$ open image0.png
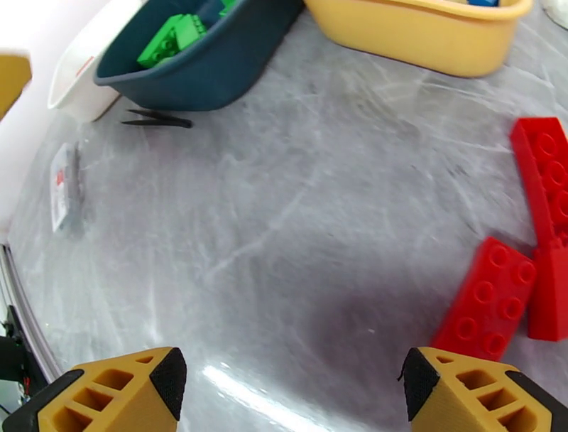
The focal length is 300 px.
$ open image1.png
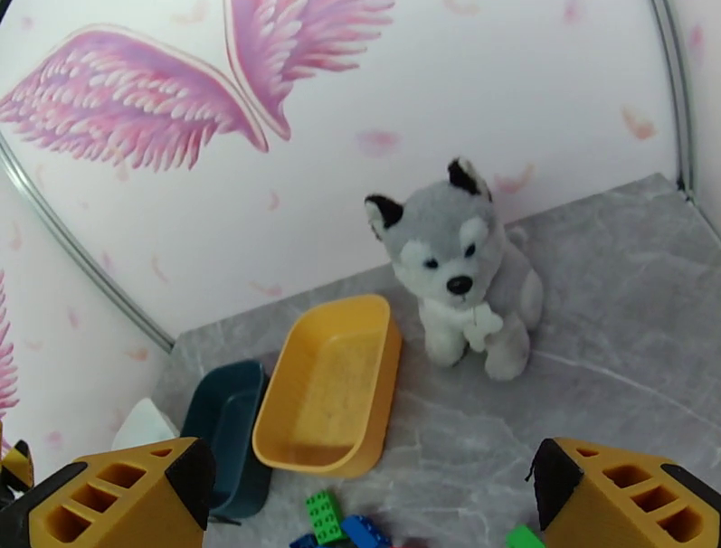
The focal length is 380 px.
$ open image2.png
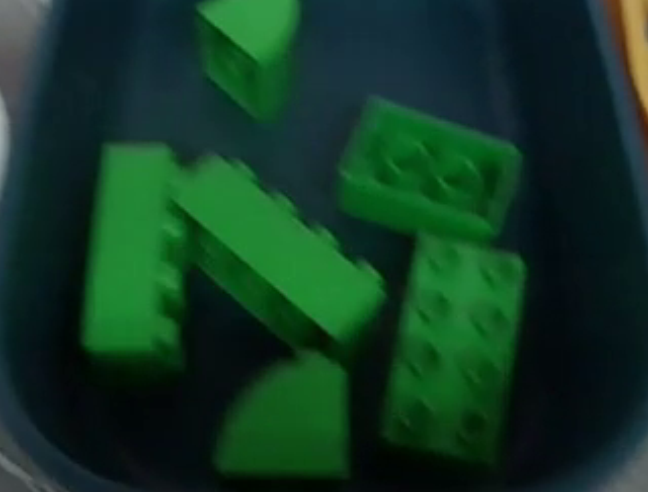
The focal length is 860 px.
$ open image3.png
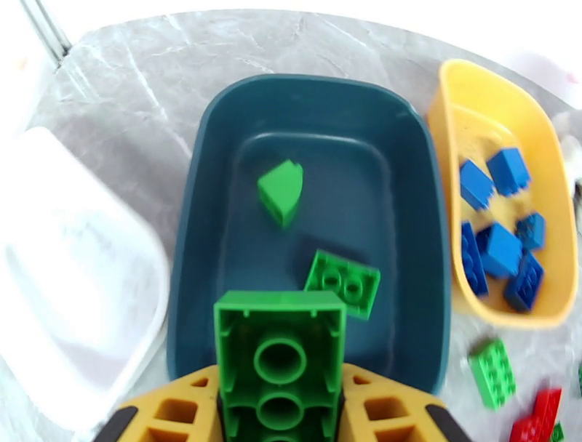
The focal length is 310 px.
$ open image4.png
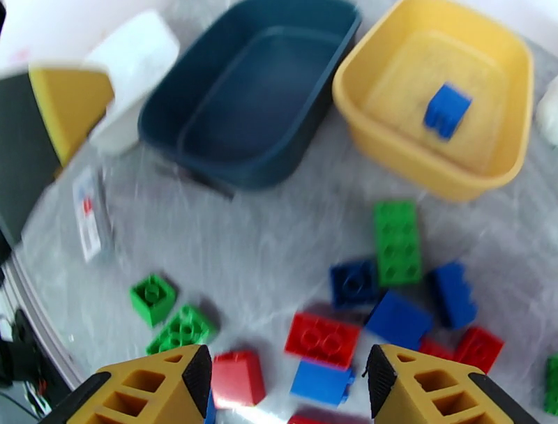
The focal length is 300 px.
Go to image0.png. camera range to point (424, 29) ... 4.7 inches
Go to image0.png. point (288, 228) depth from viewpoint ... 6.3 inches
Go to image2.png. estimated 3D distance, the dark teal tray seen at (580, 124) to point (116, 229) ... 5.4 inches
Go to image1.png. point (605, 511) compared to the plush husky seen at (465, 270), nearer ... point (605, 511)
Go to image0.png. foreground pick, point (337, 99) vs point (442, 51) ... point (442, 51)
